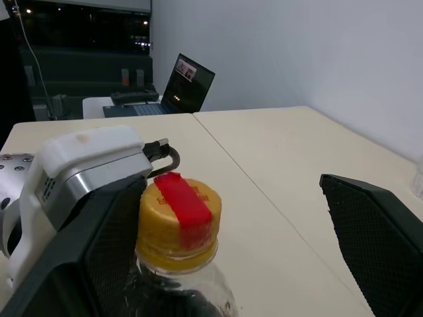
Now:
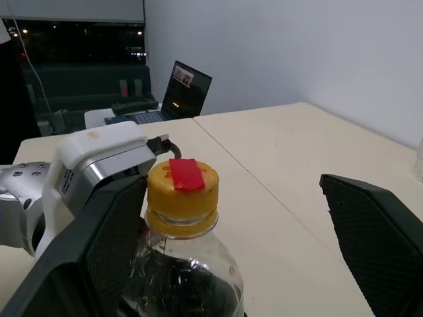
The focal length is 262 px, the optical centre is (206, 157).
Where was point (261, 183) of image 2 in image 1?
[257, 187]
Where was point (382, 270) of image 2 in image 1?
on the gripper
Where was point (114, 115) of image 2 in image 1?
[112, 104]
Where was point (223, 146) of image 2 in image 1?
[221, 145]
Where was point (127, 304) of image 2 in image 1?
out of view
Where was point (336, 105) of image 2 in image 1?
[338, 112]
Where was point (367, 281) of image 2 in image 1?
on the gripper
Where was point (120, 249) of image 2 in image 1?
on the gripper
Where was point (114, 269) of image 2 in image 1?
on the gripper
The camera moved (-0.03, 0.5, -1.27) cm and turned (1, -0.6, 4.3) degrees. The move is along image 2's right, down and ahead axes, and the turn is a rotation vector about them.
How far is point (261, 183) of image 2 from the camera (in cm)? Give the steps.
Same point in image 1: (257, 187)
Lens distortion: small
Corrected for the turn = (257, 187) rotated by (-1, 0.6, -4.3) degrees = (262, 188)
Parallax in y = 188 − 183 = 5 px, too small to triangulate
Depth ≈ 43.9 cm
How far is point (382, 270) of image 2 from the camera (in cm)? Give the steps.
Same point in image 1: it moves with the camera, so can't triangulate
Depth ≈ 6.8 cm
